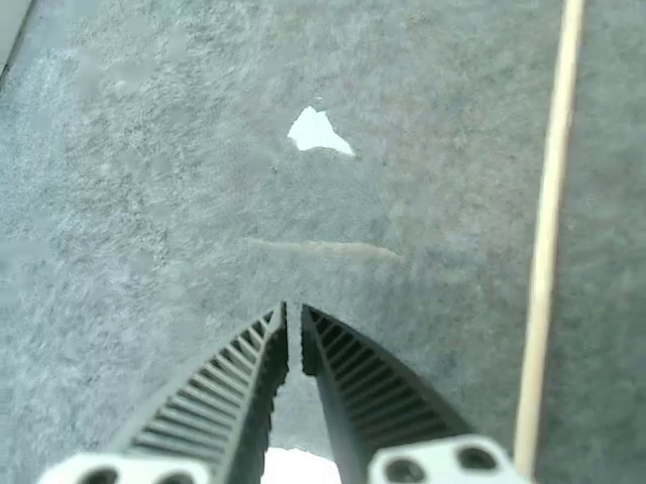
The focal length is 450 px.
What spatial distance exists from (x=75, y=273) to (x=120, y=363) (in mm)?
49

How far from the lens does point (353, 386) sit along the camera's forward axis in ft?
0.314

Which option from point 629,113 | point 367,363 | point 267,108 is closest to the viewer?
point 367,363

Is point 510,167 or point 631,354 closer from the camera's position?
point 631,354

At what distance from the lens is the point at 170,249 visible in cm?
19.8

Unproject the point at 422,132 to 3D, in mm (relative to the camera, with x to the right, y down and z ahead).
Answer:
(40, -43, 181)

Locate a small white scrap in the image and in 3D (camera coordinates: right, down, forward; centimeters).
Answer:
(320,132), at (-0.1, -4.6, 19.3)

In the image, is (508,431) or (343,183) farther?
(343,183)

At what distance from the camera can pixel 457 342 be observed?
158 mm

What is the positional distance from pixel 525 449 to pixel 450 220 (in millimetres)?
79

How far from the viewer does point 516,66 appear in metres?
0.178

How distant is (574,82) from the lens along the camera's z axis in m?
0.170

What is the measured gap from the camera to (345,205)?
18.2 cm

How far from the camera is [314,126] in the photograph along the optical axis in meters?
0.195

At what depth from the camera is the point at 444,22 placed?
191 mm

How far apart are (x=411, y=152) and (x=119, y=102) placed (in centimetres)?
14.8

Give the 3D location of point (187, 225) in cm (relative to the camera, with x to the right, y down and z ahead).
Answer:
(-5.9, -0.7, 19.9)

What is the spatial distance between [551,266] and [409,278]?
48mm
